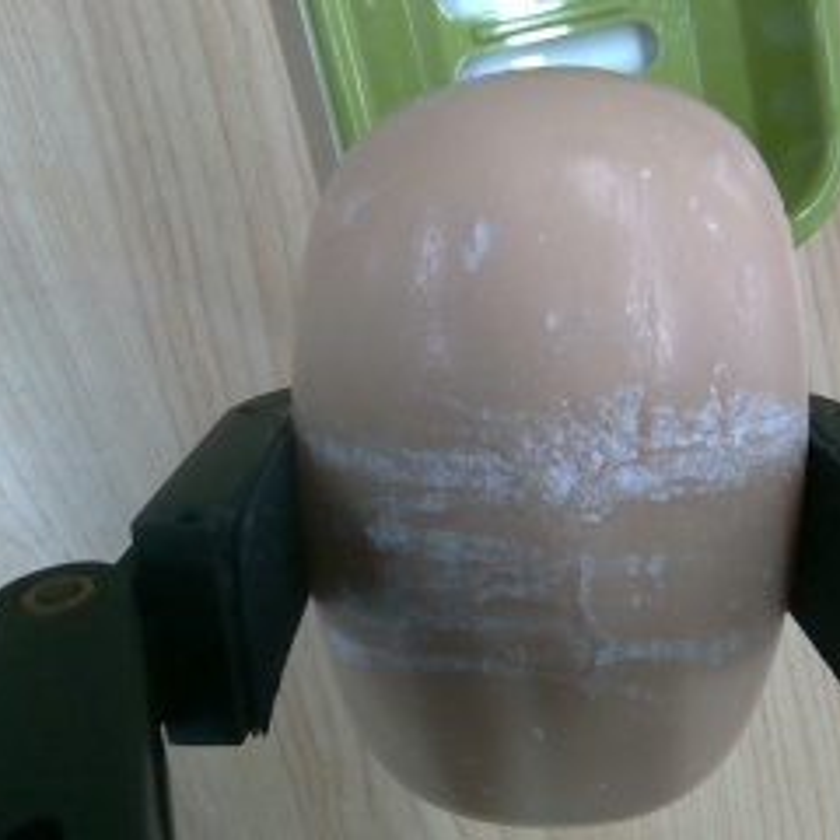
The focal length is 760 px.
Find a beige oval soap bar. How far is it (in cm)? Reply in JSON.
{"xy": [551, 372], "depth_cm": 6.4}
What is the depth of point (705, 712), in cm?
7.1
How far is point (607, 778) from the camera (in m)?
0.070
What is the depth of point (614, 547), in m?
0.066
